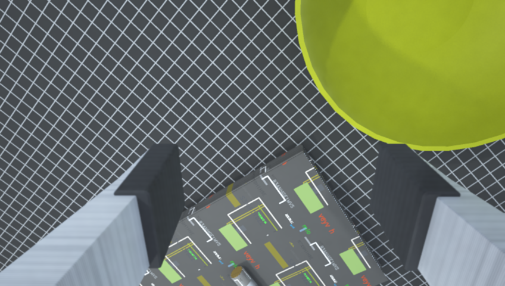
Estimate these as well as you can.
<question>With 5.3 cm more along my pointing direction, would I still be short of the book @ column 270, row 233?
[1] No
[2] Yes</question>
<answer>[2]</answer>
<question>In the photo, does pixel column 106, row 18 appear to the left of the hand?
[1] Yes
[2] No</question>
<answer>[1]</answer>
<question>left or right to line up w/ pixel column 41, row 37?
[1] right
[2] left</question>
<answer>[2]</answer>
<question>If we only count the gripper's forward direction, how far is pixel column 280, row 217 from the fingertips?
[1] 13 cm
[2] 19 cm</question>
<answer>[1]</answer>
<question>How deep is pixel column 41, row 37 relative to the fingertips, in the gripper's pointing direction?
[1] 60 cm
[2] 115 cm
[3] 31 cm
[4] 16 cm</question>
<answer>[4]</answer>
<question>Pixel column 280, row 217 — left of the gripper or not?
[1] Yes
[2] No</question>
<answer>[2]</answer>
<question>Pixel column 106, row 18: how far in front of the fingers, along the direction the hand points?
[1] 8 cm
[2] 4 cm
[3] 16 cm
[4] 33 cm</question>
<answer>[3]</answer>
